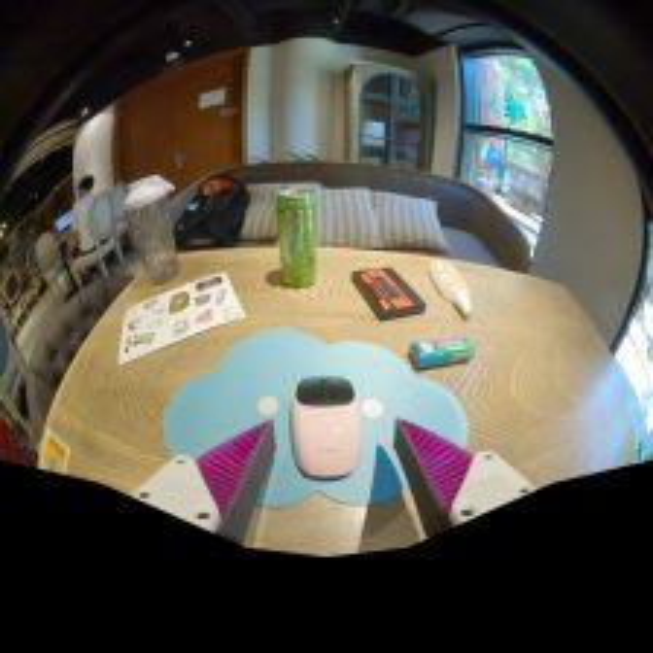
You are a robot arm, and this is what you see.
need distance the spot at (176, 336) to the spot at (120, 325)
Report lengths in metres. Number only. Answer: 0.149
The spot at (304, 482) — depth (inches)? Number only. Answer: 7.5
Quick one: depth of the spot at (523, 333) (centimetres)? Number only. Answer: 34.7
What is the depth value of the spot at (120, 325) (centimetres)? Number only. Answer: 33.8
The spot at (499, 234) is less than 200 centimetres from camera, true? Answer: yes
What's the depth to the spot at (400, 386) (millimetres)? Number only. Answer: 271
